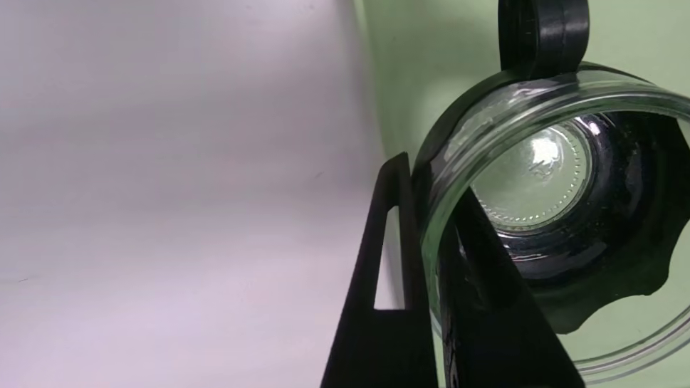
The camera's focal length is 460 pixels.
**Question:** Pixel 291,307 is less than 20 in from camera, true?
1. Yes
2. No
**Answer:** 1. Yes

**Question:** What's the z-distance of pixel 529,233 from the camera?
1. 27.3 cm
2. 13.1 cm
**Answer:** 2. 13.1 cm

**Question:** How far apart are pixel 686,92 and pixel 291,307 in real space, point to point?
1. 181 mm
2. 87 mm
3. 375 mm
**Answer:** 1. 181 mm

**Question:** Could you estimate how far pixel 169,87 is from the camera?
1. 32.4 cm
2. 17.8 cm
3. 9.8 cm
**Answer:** 2. 17.8 cm

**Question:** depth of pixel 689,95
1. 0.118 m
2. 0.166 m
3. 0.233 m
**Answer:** 2. 0.166 m

